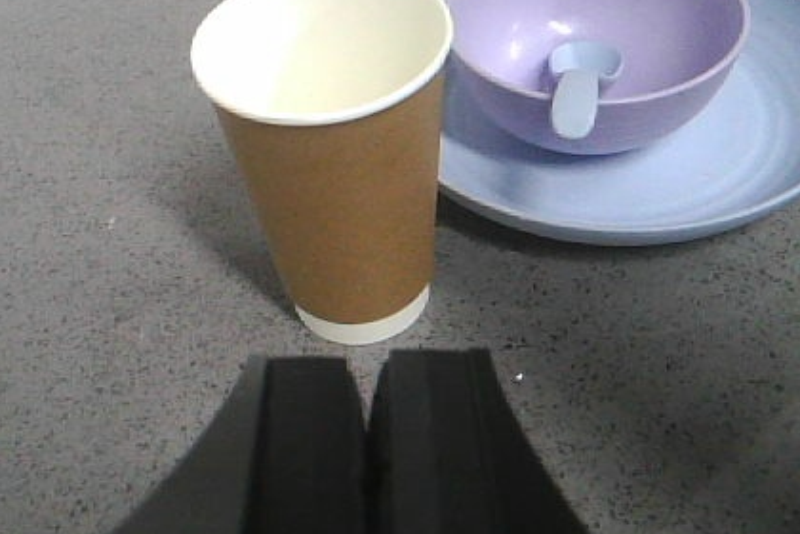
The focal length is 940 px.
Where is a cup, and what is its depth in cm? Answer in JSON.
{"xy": [319, 61], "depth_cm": 36.2}
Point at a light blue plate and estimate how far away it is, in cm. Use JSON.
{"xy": [783, 119], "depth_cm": 43.8}
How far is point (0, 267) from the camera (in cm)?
43.4
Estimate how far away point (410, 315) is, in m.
0.38
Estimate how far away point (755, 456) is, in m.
0.33
